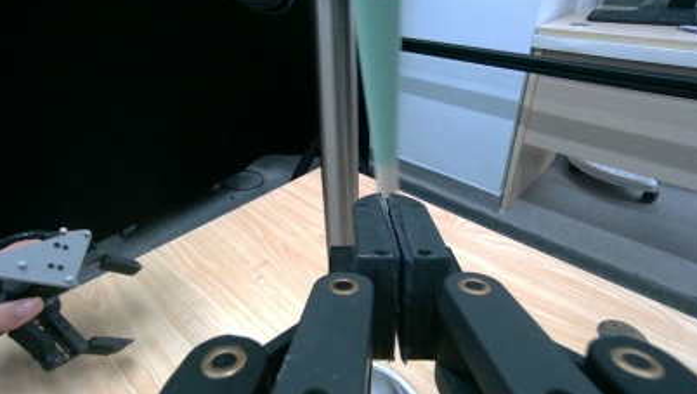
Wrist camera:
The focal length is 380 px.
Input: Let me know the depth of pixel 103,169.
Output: The depth is 56.1 inches.
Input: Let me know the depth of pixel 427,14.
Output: The depth is 57.9 inches.
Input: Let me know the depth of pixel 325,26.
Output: The depth is 5.8 inches.
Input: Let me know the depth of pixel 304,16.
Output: The depth is 72.8 inches.
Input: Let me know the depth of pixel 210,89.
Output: The depth is 64.2 inches.
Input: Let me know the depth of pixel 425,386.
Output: The depth is 14.6 inches.
